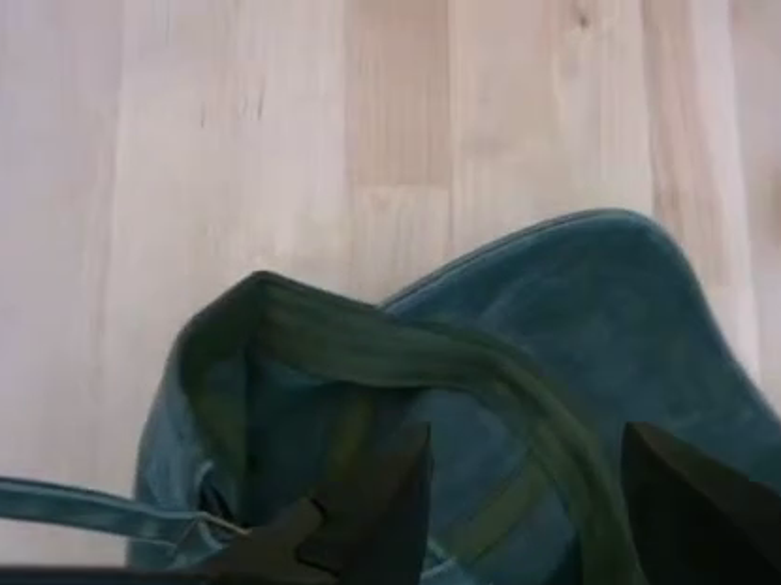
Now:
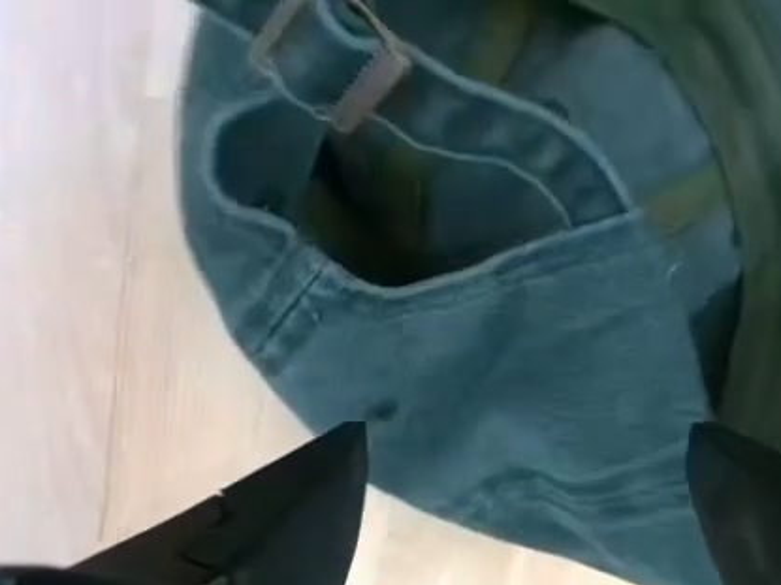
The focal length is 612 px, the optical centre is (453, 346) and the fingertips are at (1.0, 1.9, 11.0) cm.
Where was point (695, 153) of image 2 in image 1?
[515, 459]
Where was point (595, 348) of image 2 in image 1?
out of view
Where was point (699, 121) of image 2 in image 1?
[515, 433]
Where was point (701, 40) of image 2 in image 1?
[499, 384]
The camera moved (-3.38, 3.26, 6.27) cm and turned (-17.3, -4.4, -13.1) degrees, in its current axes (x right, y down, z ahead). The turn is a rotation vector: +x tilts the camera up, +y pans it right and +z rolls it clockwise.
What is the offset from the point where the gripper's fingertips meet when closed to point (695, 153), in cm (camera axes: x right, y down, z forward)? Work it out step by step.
Match in image 1: (515, 459)
Lens distortion: small
With the camera's turn undone = (515, 459) rotated by (17.3, 4.4, 13.1) degrees = (556, 291)
Disparity in x = 556 - 695 = -139 px
Pixels from centre = 556 - 453 = 103 px
Depth = (focal length * move right - pixels from centre * move ahead) / disparity = (612 * (-3.38) - 103 * 6.27) / (-139) = (-2068.56 - 645.81) / (-139) = -2714.37 / (-139) = 19.5 cm
Right of the camera = (x - centre x) * depth / focal length = (695 - 453) * 19.5 / 612 = 7.7 cm
Down from the camera = (y - centre y) * depth / focal length = (153 - 346) * 19.5 / 612 = -6.1 cm
From the fingertips = (right, down, depth) - fingertips = (7.7, -6.1, 19.5) - (1.0, 1.9, 11.0) = (6.7, -8.0, 8.5) cm
Would the fingertips close on that exact spot? no
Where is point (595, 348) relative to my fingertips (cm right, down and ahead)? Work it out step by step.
Match in image 1: out of view, so can't triangulate
Depth by eye ≈ 15.2 cm
Right of the camera = (x - centre x) * depth / focal length = (595 - 453) * 15.2 / 612 = 3.5 cm
Down from the camera = (y - centre y) * depth / focal length = (348 - 346) * 15.2 / 612 = 0.0 cm
From the fingertips = (right, down, depth) - fingertips = (3.5, 0.0, 15.2) - (1.0, 1.9, 11.0) = (2.5, -1.9, 4.2) cm
Would the fingertips close on that exact spot? no
